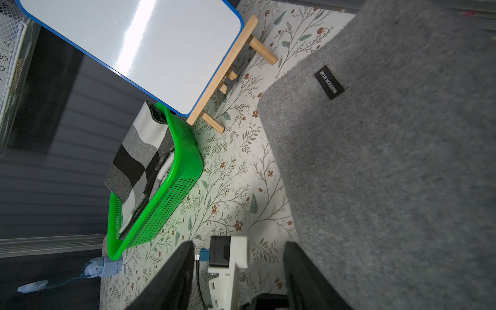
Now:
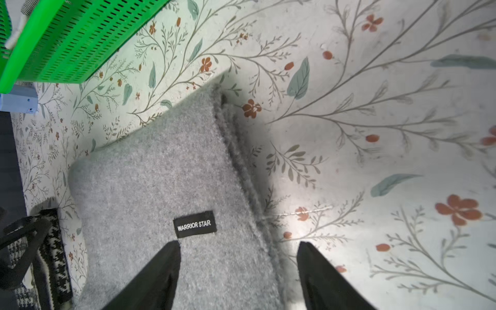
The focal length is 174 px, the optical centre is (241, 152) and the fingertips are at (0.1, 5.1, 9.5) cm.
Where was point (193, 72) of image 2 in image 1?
[209, 214]
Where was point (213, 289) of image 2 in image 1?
out of view
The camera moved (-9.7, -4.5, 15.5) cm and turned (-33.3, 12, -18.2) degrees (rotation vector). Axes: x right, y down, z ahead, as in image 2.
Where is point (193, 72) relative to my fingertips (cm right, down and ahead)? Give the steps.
Match in image 1: (209, 214)
Lens distortion: small
Corrected for the turn = (209, 214) rotated by (33.3, -12, 18.2) degrees = (167, 91)
Shift in x = 167 − 193 = -26 px
Pixels from centre = 167 − 241 = -74 px
Depth = (focal length × move right − pixels from centre × move ahead) / shift = (174 × (-9.7) − (-74) × 15.5) / (-26) = (-1687.8 − (-1147)) / (-26) = -540.8 / (-26) = 20.8 cm
Right of the camera ≈ -5.8 cm
Down from the camera ≈ -8.9 cm
Offset = (right, down, depth) − fingertips = (-5.8, -8.9, 20.8) − (0.1, 5.1, 9.5) = (-5.9, -14.0, 11.3) cm
If I closed now, would that point be between the fingertips? no
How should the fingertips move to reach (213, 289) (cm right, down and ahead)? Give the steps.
Match in image 1: out of view, so can't triangulate
Depth by eye ≈ 16.1 cm
Right of the camera ≈ -2.6 cm
Down from the camera ≈ 11.9 cm
Offset = (right, down, depth) − fingertips = (-2.6, 11.9, 16.1) − (0.1, 5.1, 9.5) = (-2.7, 6.8, 6.6) cm
If I closed now, would that point be between the fingertips? no
